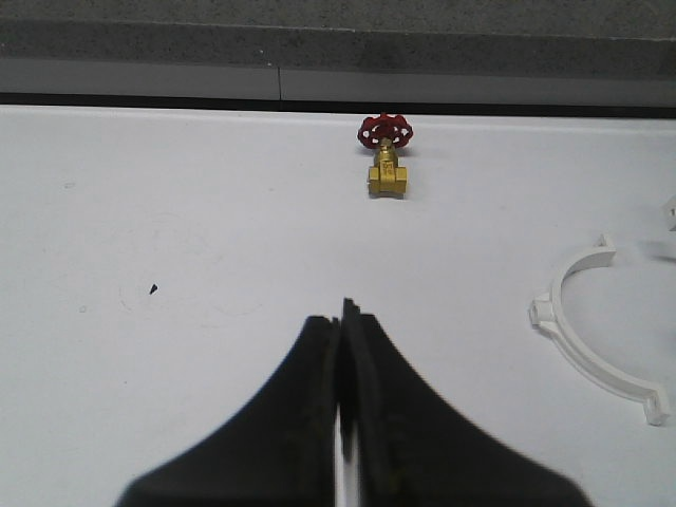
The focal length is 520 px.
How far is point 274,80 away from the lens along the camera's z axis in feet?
1.746

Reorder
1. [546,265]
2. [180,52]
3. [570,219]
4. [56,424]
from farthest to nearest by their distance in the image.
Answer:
[180,52], [570,219], [546,265], [56,424]

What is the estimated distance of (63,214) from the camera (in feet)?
1.480

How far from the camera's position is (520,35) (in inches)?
18.87

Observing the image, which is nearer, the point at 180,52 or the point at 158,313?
the point at 158,313

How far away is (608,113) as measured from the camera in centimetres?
55.8

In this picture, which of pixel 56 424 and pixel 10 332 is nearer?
pixel 56 424

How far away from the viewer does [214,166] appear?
0.496 meters

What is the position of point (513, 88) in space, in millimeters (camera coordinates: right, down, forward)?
(180, -146, 536)

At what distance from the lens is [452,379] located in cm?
36.1

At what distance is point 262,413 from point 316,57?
469 millimetres

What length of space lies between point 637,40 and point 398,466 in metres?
0.531

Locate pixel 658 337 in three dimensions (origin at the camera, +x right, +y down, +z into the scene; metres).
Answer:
(0.236, 0.079, 0.386)

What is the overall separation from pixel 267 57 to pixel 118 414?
0.339 metres

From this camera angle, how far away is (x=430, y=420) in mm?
76

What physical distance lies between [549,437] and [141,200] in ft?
1.226

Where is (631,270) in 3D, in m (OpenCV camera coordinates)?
(0.238, 0.033, 0.425)

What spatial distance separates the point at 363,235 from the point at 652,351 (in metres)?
0.231

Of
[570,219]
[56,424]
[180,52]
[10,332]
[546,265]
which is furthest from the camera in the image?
[180,52]

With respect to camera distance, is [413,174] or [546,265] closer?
[546,265]

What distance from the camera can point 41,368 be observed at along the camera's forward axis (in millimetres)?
360

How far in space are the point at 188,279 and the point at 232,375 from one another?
0.301 feet

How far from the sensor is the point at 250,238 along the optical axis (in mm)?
440
